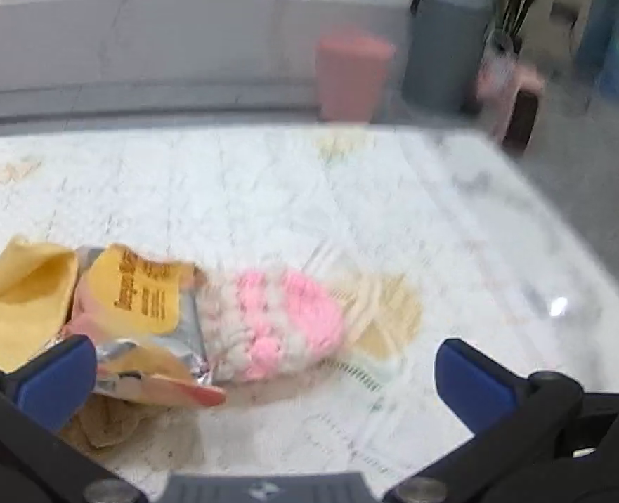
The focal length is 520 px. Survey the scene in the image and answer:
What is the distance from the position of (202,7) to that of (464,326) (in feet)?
4.63

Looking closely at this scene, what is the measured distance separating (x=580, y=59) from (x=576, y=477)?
2.65m

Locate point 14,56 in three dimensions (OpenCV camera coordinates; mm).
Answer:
(-917, -602, 1384)

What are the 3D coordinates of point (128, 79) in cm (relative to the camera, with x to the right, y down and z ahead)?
(-57.0, -54.2, 154.3)

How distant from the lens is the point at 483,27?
4.842ft

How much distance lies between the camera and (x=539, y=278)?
41.5cm

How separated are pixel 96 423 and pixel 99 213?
22.4 cm

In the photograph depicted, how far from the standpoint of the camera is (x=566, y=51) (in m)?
2.15

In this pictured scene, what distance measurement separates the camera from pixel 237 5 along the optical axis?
4.834 feet

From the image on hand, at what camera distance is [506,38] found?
174.8cm

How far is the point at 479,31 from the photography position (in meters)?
1.48

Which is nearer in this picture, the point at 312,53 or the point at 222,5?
the point at 222,5

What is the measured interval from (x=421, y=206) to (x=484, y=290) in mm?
110

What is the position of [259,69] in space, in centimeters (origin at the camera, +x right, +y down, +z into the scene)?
(-15.6, -58.5, 162.7)

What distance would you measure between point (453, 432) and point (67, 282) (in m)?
0.23

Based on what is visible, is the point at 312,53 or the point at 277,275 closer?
the point at 277,275

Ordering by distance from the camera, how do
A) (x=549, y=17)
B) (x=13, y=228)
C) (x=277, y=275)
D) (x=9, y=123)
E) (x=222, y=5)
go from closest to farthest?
(x=277, y=275) → (x=13, y=228) → (x=9, y=123) → (x=222, y=5) → (x=549, y=17)

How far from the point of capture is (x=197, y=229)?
1.341 feet

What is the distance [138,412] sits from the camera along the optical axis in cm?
24.2

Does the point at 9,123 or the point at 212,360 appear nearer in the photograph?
the point at 212,360

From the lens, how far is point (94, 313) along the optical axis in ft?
0.72

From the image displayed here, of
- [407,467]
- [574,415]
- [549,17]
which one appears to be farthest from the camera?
[549,17]

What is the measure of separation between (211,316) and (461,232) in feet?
0.81
